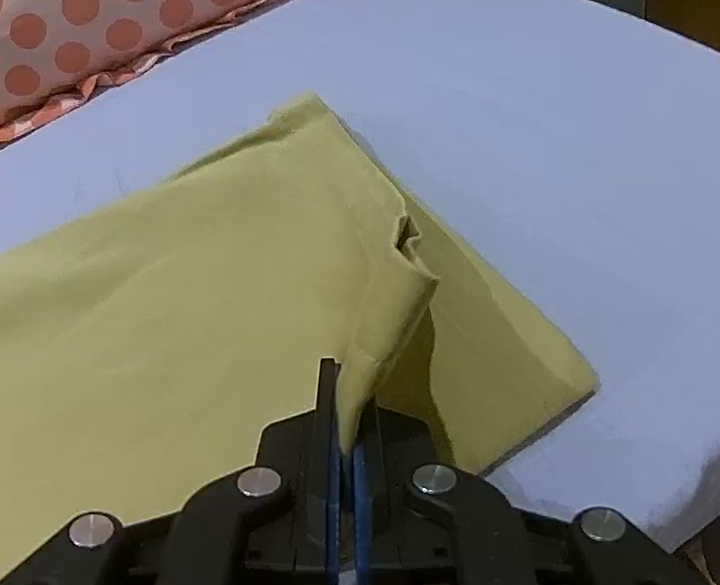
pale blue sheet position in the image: <653, 159>
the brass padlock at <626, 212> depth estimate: brass padlock not visible
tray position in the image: not visible
